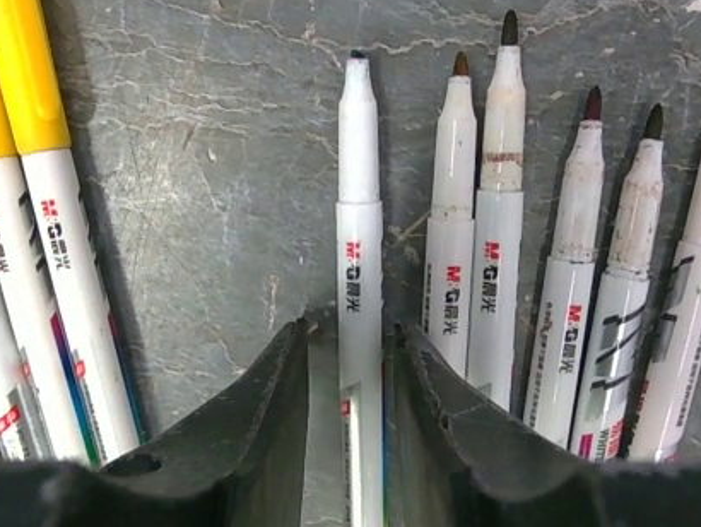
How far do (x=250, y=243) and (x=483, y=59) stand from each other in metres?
0.064

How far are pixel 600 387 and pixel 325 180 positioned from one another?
7.5 cm

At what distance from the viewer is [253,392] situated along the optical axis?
10.2cm

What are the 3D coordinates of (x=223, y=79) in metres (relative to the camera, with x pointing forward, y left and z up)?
(0.144, 0.027, 0.039)

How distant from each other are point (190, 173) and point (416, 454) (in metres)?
0.084

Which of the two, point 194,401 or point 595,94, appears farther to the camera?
point 194,401

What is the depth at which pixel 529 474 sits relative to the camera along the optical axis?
0.071 metres

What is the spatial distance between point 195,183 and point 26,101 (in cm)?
3.7

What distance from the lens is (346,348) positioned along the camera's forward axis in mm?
147

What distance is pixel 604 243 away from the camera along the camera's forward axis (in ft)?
0.475

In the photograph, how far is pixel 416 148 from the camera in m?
0.145

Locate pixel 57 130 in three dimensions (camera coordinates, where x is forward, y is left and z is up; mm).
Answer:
(139, 61, 27)

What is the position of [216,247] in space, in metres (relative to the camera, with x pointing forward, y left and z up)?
(0.151, 0.030, 0.004)

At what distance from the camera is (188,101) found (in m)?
0.145

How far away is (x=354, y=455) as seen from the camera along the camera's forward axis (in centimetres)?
15.1

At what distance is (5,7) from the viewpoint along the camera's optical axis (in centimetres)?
13.1

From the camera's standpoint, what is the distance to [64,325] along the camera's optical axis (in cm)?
14.7

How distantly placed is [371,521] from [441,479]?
0.091 m

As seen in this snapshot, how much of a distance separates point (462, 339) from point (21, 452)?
0.105m
